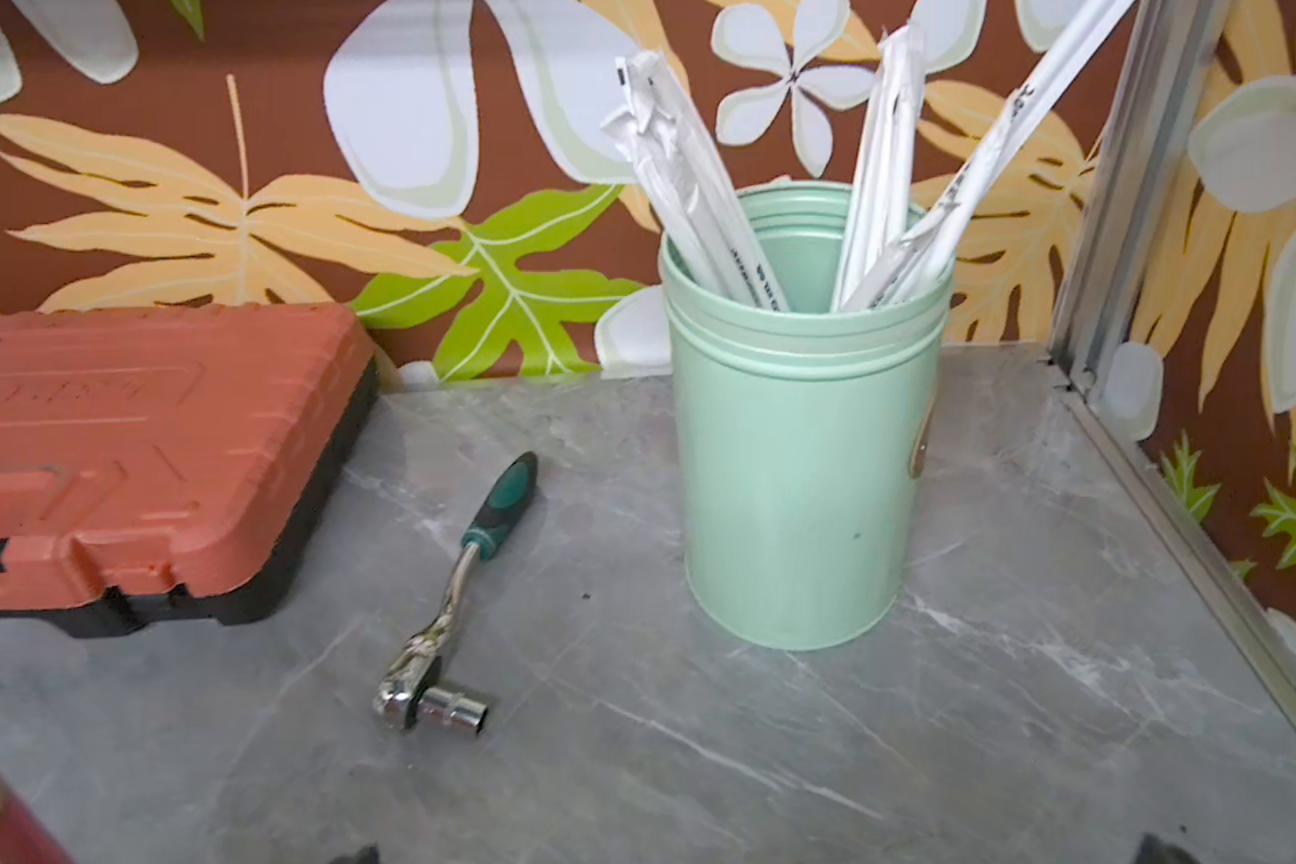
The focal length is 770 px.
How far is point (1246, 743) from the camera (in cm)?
30.6
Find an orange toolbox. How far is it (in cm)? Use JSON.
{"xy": [84, 470], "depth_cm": 33.8}
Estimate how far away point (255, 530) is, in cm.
33.4
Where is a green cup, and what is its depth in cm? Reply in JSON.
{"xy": [807, 389], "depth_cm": 25.6}
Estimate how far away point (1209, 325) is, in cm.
44.5
